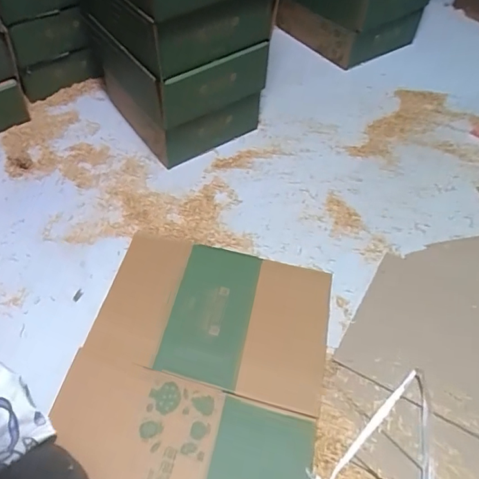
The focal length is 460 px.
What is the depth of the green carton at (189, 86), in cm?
77.9
